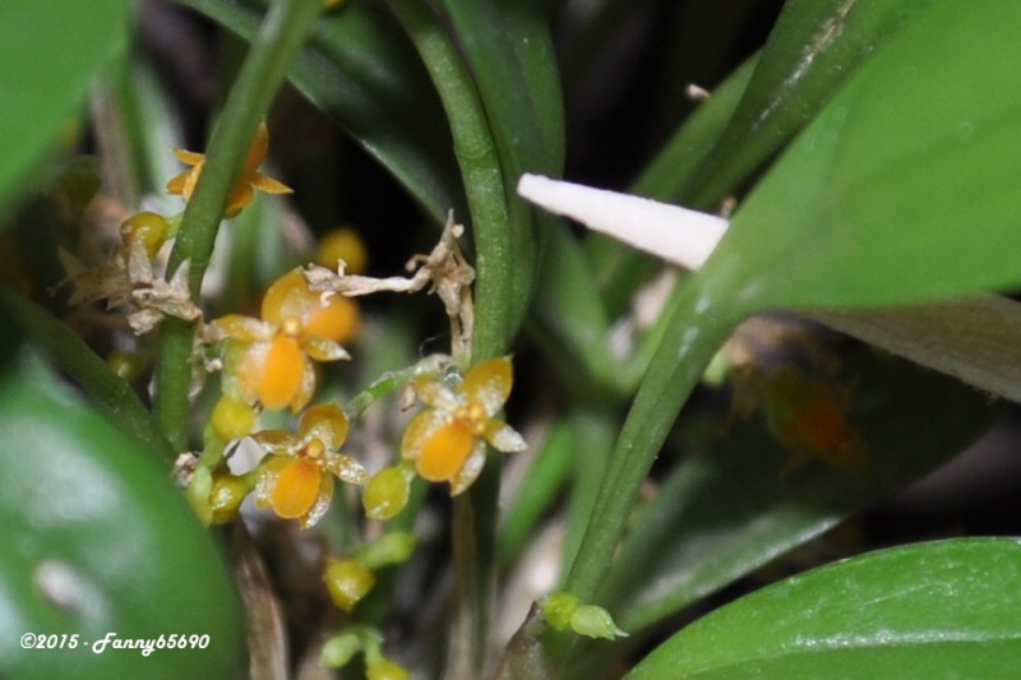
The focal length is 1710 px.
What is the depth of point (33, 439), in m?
0.096
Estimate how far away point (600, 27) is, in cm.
16.6
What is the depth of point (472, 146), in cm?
11.4
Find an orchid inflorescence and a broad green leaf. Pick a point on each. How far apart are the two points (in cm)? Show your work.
Orchid inflorescence: pixel (292, 380), depth ≈ 11.7 cm
Broad green leaf: pixel (776, 503), depth ≈ 14.4 cm
Offset across the image ≈ 3.9 cm
Depth offset = 14.4 − 11.7 = 2.7 cm
Straight-line distance = √(offset across the image² + depth offset²) = √(3.9² + 2.7²) = 4.7 cm
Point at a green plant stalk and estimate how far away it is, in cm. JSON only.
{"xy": [648, 425], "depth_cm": 11.2}
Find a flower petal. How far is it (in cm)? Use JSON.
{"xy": [282, 373], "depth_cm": 11.6}
